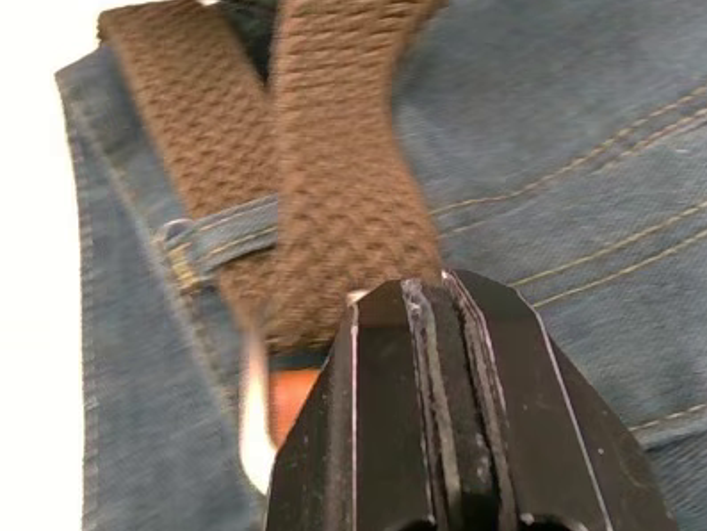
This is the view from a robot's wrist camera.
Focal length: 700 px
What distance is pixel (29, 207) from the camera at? Approximately 25.0 cm.
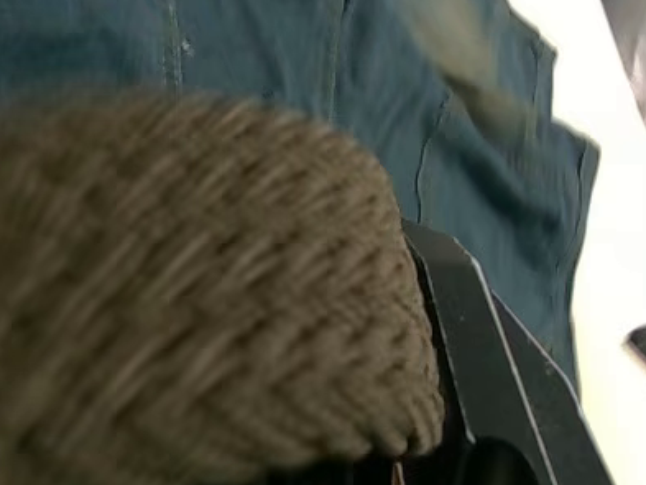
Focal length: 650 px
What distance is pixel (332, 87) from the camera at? Approximately 31.9 cm.
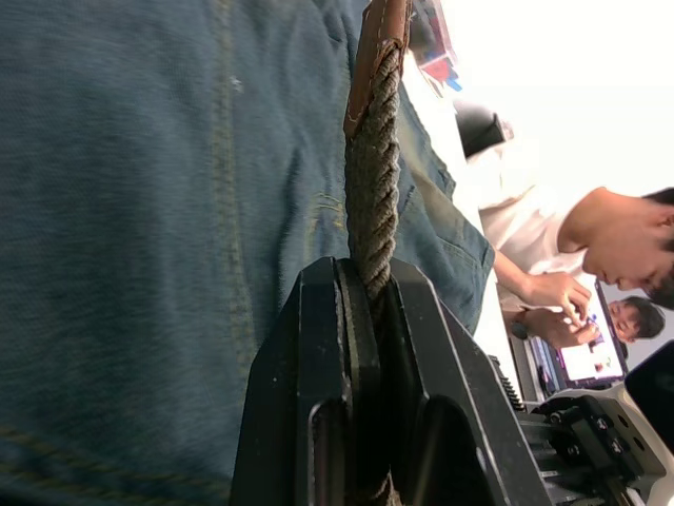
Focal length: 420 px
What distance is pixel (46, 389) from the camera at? Approximately 9.2 cm.
